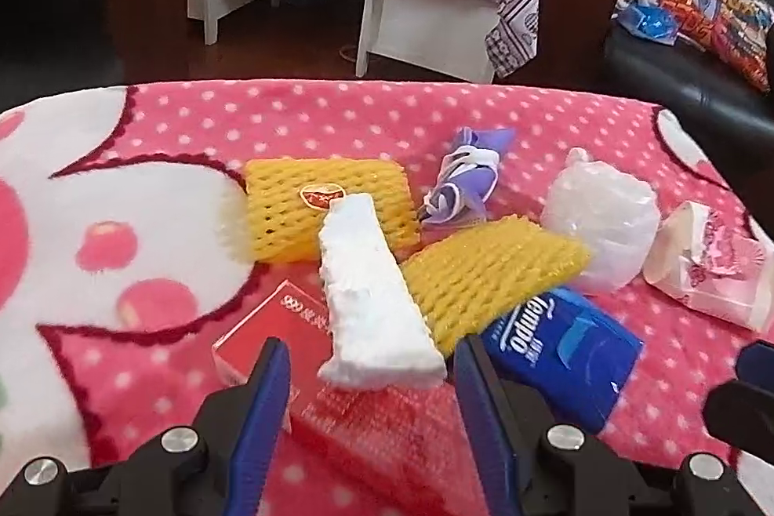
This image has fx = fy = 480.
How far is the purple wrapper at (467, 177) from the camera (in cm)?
23.6
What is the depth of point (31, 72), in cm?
55.9
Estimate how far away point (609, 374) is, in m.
0.161
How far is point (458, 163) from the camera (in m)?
0.233
